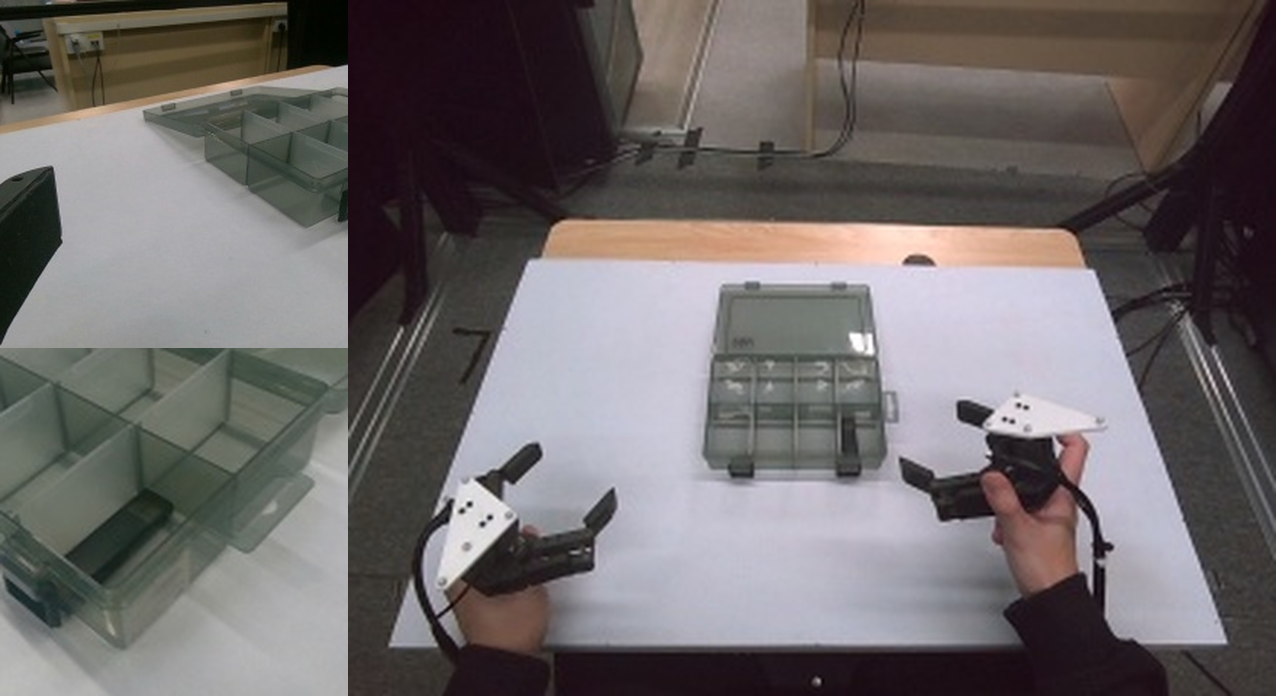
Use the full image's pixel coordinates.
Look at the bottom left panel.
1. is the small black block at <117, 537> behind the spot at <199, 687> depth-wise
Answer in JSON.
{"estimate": true}
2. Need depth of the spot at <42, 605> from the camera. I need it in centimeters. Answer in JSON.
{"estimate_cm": 19.2}
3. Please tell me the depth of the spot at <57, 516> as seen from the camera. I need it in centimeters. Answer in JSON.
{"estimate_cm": 20.3}
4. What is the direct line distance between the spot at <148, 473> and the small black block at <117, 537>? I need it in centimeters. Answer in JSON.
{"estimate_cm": 3.0}
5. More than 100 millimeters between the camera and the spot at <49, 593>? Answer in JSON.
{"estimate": true}
